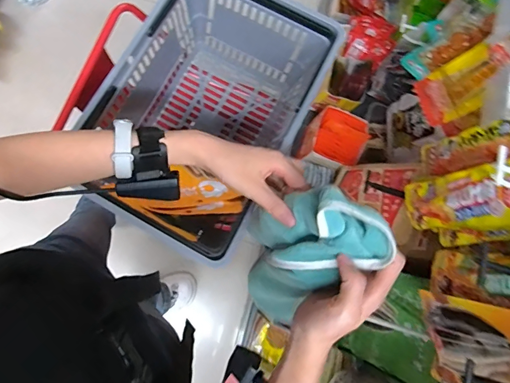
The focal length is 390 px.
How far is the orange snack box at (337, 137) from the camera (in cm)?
101.0
